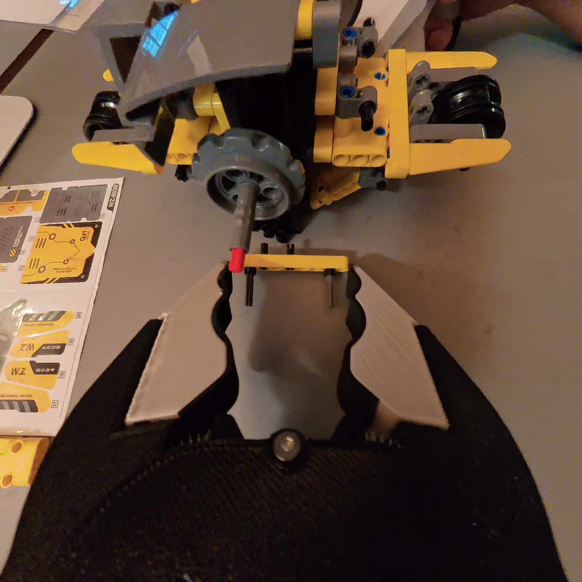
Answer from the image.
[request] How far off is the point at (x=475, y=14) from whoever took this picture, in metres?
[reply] About 0.180 metres from the camera.
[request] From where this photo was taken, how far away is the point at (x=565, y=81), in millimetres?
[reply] Around 193 millimetres.
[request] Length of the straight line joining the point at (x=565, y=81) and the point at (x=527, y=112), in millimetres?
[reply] Close to 45 millimetres.
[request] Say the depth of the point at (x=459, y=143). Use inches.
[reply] The point at (x=459, y=143) sits about 3.9 inches away.
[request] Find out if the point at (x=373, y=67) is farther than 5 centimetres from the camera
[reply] yes
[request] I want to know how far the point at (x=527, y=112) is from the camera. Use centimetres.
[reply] It's 18.8 centimetres away.
